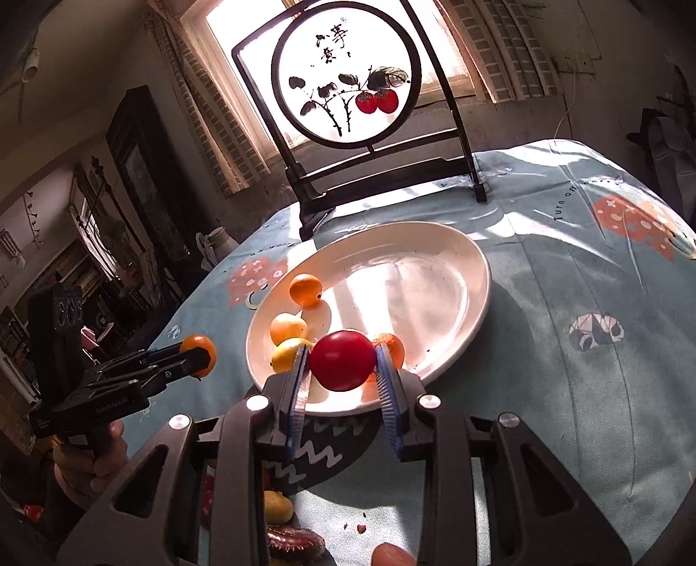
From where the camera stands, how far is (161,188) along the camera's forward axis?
1294 mm

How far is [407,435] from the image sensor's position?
0.216 feet

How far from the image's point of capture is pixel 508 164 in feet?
1.424

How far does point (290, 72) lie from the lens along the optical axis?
0.399 m

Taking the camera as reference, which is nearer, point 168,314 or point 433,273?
point 433,273

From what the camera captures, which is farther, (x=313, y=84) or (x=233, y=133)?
(x=233, y=133)

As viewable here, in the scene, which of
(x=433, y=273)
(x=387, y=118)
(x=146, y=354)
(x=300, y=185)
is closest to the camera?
(x=146, y=354)

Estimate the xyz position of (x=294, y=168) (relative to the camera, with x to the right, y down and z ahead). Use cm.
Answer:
(-10.6, -24.4, 52.2)

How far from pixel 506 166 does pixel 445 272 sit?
0.352m

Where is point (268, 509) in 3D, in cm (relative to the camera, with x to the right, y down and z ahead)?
(-5.2, 15.2, 12.7)

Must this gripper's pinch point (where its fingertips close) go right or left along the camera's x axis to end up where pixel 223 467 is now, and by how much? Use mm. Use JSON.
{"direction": "left", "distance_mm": 30}

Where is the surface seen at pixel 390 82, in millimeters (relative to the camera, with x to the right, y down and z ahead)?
(75, -332, 346)

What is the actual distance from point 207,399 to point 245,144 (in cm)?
118.9

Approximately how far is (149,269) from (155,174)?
0.782 metres

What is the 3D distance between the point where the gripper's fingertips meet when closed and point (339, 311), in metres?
0.165

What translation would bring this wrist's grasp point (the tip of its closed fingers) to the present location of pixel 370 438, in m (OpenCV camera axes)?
(0.017, 0.075, 0.042)

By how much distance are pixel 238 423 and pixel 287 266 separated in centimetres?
40.9

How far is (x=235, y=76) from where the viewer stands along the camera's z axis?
1039 mm

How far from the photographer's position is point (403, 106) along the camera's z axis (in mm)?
366

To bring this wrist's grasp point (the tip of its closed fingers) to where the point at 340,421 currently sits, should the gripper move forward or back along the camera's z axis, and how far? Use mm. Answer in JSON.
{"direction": "forward", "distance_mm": 64}

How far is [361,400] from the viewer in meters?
0.189

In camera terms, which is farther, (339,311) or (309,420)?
(339,311)

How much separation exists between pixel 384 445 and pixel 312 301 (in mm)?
190

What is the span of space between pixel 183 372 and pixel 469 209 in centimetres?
41.3

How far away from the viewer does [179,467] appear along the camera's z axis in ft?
0.145

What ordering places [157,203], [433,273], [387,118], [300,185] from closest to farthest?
[433,273] → [387,118] → [300,185] → [157,203]

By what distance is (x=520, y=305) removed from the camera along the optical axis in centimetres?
19.7
